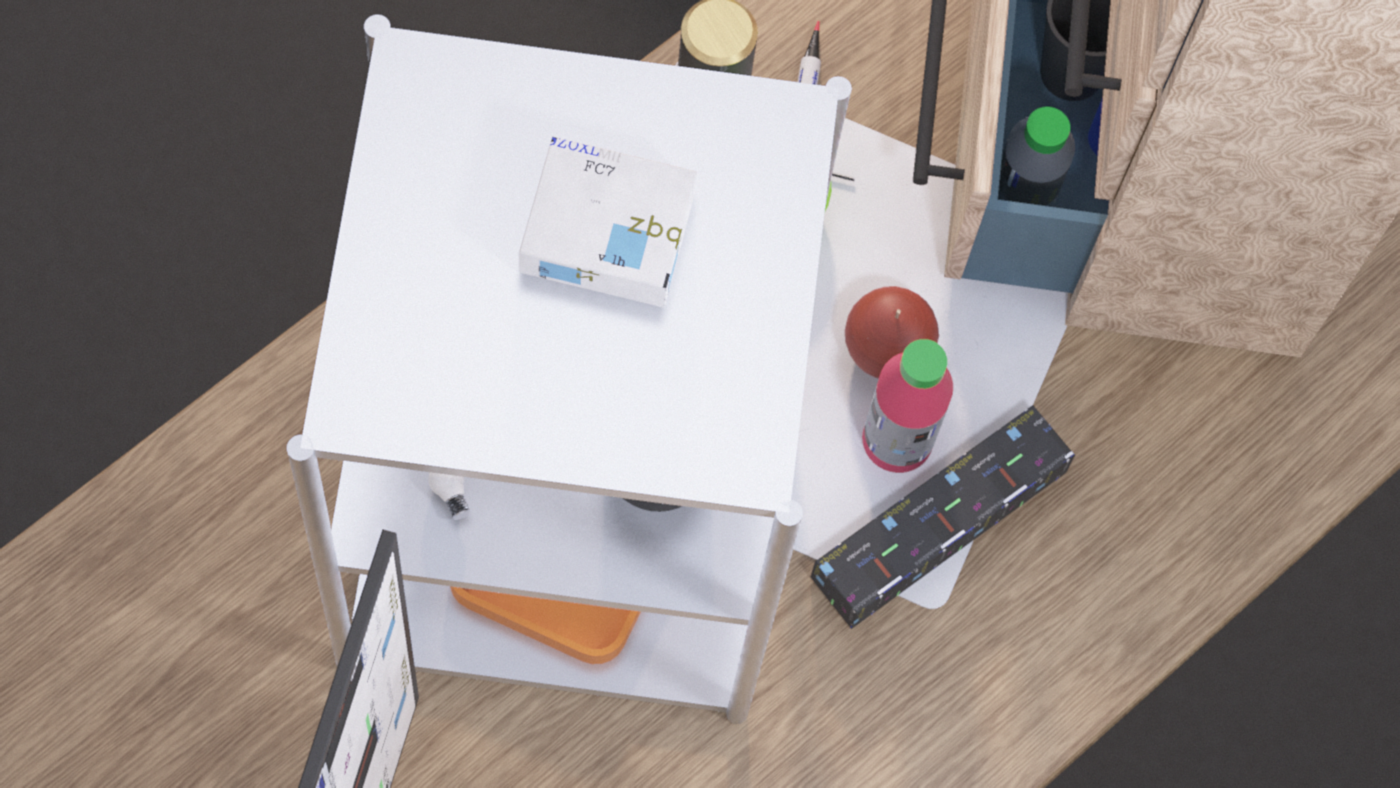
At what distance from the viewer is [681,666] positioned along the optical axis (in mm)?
1981

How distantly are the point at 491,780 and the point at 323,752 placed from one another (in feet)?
1.463

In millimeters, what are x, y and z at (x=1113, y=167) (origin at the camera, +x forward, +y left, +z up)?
(1897, -268, 147)

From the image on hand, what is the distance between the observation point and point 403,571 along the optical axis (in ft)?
5.831

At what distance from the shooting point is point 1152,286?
201.9 cm

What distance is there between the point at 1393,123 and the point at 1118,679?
45.7 cm

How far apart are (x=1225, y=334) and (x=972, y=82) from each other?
0.833ft

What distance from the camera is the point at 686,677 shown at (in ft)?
6.491

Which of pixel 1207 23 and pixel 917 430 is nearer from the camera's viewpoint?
pixel 1207 23

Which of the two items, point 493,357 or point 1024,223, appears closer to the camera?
point 493,357

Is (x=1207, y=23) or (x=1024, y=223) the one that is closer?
(x=1207, y=23)

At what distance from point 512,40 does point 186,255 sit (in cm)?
43.2

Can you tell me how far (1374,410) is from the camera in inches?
82.31

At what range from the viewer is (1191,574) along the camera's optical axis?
80.28 inches

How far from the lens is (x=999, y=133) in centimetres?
200.4

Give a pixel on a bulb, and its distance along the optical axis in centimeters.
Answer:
(450, 493), 177.9 centimeters

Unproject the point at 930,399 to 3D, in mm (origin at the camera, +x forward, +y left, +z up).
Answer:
(1941, -153, -4)

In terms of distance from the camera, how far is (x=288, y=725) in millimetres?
1966
